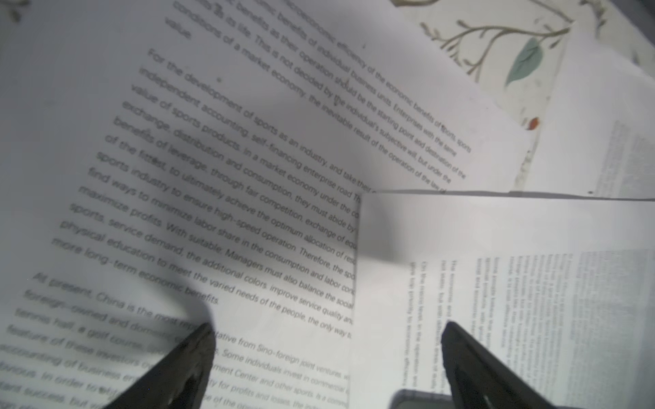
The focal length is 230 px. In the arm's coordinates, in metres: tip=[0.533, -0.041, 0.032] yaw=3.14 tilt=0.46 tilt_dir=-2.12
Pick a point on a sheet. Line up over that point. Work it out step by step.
Sheet: pixel (203, 126)
Where the gripper would land: (317, 317)
Gap right in the image ≈ -0.044 m
Gap up in the image ≈ 0.080 m
Image right, in the arm's axes = (cos(yaw), sin(yaw)) = (cos(3.14), sin(3.14)) = (-1.000, 0.002)
Image up, in the arm's axes = (-sin(yaw), cos(yaw)) = (-0.002, -1.000)
Move = gap right × image right + gap up × image up = -0.044 × (-1.000, 0.002) + 0.080 × (-0.002, -1.000) = (0.044, -0.080) m
New position = tip + move = (0.533, -0.041) + (0.044, -0.080) = (0.577, -0.121) m
Distance to move = √(0.044² + (-0.080)²) = 0.091 m
Lined up already (within 0.02 m)? 0.091 ≥ 0.02, so no
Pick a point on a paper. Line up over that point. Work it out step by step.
Paper: pixel (594, 151)
Where the gripper would land: (317, 317)
Gap right in the image ≈ 0.184 m
Gap up in the image ≈ 0.078 m
Image right, in the arm's axes = (cos(yaw), sin(yaw)) = (cos(3.14), sin(3.14)) = (-1.000, 0.002)
Image up, in the arm's axes = (-sin(yaw), cos(yaw)) = (-0.002, -1.000)
Move = gap right × image right + gap up × image up = 0.184 × (-1.000, 0.002) + 0.078 × (-0.002, -1.000) = (-0.184, -0.078) m
New position = tip + move = (0.533, -0.041) + (-0.184, -0.078) = (0.349, -0.119) m
Distance to move = √((-0.184)² + (-0.078)²) = 0.200 m
Lined up already (within 0.02 m)? 0.200 ≥ 0.02, so no
